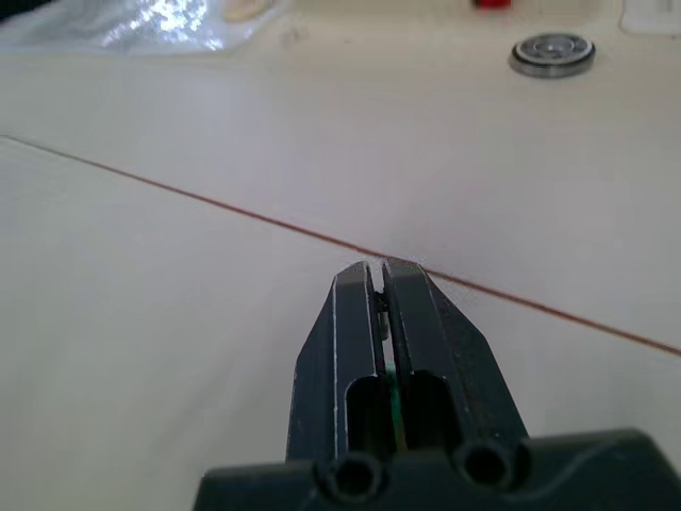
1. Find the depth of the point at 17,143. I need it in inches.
about 11.4 inches
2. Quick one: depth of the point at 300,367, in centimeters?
about 7.0 centimeters
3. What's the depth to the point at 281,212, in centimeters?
about 20.4 centimeters
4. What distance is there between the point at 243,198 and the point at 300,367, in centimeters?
about 15.9 centimeters
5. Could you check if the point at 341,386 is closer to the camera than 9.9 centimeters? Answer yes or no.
yes
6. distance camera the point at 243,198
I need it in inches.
about 8.5 inches
